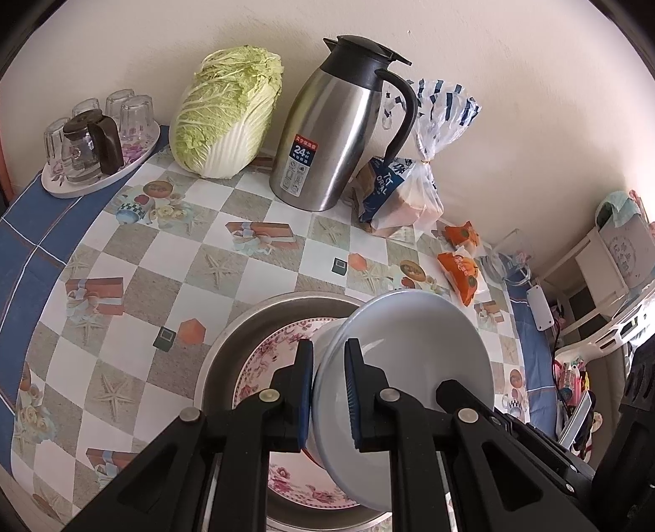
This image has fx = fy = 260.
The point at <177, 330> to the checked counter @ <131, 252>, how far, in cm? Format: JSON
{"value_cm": 12.5}
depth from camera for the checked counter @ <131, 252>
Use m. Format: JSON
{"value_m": 0.254}
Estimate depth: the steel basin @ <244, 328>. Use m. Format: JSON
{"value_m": 0.209}
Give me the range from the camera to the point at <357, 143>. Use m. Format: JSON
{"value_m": 0.330}
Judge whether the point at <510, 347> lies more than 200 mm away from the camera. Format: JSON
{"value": true}
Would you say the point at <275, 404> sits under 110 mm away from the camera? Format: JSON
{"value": true}
